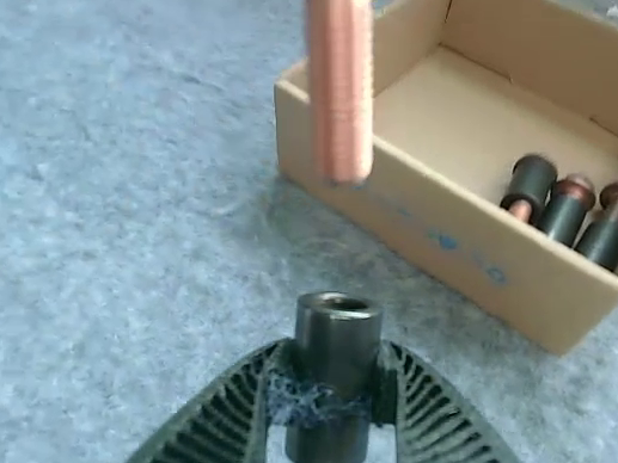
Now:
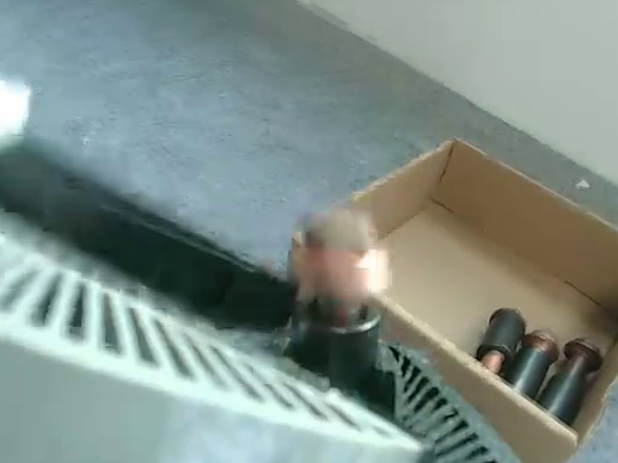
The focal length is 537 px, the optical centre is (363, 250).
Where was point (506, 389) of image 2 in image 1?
[538, 237]
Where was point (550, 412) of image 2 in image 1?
[590, 259]
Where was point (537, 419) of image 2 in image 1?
[575, 267]
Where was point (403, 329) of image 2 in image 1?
[414, 183]
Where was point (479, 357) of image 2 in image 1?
[506, 206]
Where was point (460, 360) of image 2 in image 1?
[484, 210]
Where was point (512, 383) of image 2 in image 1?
[545, 232]
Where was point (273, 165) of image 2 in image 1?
[252, 20]
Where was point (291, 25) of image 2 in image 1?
out of view
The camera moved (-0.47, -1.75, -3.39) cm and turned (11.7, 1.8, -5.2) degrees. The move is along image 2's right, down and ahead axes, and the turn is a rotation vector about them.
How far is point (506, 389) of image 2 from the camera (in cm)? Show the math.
Same point in image 1: (538, 237)
Lens distortion: small
Without the rotation = (538, 237) rotated by (-11.7, -1.8, 5.2) degrees = (518, 363)
Shift in y = 363 - 389 = -26 px
Pixels from centre = 363 - 250 = 113 px
Depth = (focal length × move down - pixels from centre × move ahead) / shift = (537 × (-1.75) - 113 × (-3.39)) / (-26) = (-939.75 - (-383.07)) / (-26) = -556.68 / (-26) = 21.4 cm
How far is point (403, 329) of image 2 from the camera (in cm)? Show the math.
Same point in image 1: (414, 183)
Lens distortion: small
Without the rotation = (414, 183) rotated by (-11.7, -1.8, 5.2) degrees = (398, 297)
Shift in y = 297 - 329 = -32 px
Pixels from centre = 297 - 250 = 47 px
Depth = (focal length × move down - pixels from centre × move ahead) / shift = (537 × (-1.75) - 47 × (-3.39)) / (-32) = (-939.75 - (-159.33)) / (-32) = -780.42 / (-32) = 24.4 cm
